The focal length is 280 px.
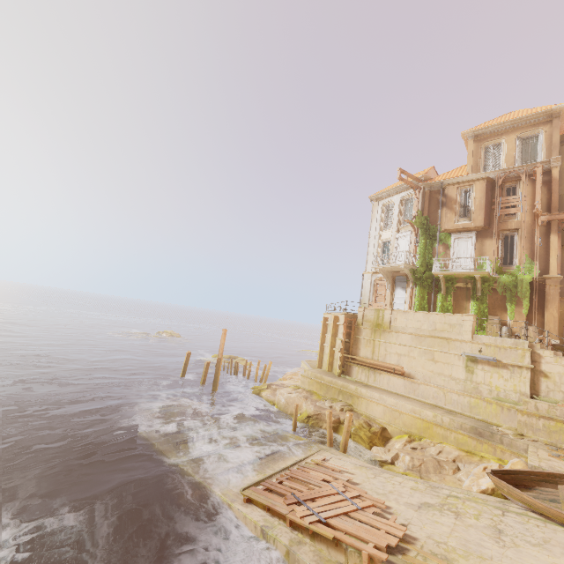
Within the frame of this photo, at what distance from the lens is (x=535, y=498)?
383 inches

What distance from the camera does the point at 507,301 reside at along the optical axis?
1984 centimetres

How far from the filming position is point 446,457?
13438mm

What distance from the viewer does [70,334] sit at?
4772 cm

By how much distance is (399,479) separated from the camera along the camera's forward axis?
11875 millimetres

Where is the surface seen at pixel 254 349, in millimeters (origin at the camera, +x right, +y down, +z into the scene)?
(-6195, 15046, 62938)

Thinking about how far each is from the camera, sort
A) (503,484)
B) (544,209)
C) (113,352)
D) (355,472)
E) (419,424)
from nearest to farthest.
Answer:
(503,484) < (355,472) < (419,424) < (544,209) < (113,352)

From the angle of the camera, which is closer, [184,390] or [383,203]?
[184,390]

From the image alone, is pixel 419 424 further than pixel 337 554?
Yes

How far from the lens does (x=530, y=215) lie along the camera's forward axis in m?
20.3

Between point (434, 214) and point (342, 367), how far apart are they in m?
15.4

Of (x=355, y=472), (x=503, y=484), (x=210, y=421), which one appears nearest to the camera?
(x=503, y=484)

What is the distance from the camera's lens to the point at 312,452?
47.7 ft

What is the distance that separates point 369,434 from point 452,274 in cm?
1306

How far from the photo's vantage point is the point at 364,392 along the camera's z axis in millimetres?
18875

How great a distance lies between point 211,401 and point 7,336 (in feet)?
116

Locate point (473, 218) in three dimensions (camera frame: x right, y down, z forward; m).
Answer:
(15.02, -5.01, 22.09)

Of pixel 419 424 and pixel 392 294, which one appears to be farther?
pixel 392 294

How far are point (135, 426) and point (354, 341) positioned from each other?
1615 centimetres

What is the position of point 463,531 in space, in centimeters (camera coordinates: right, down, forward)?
(543, 746, 842)

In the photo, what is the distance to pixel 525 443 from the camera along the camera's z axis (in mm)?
12430

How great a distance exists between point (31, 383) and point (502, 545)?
2919 centimetres

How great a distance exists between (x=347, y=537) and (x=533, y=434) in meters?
11.2
